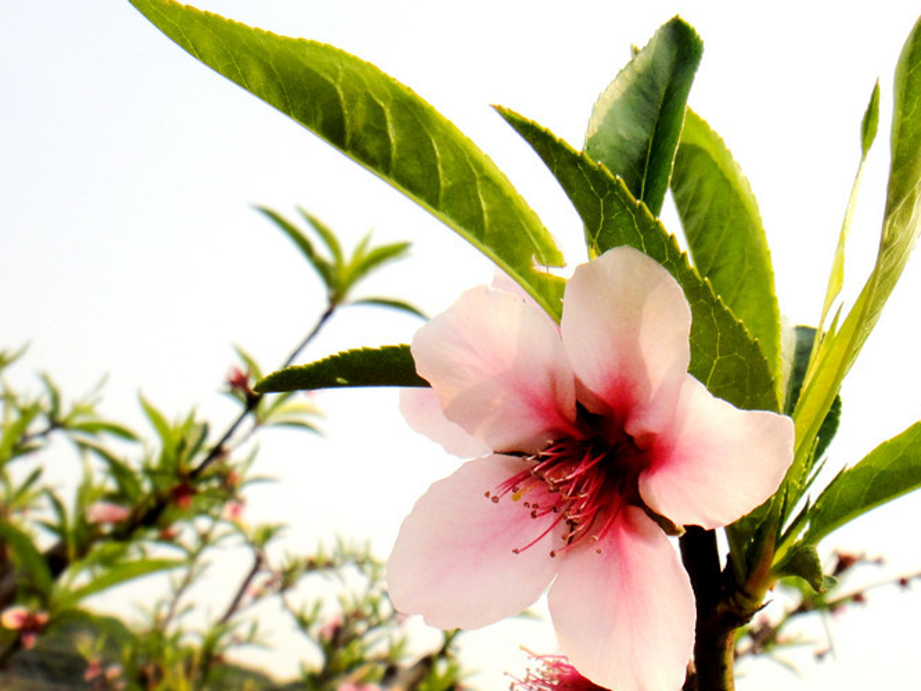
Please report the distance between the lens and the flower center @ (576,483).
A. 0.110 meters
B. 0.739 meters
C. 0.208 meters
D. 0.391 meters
A. 0.110 meters
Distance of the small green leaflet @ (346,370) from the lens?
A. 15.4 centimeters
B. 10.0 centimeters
B. 10.0 centimeters
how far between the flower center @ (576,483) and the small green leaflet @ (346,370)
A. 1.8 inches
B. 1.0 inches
B. 1.0 inches
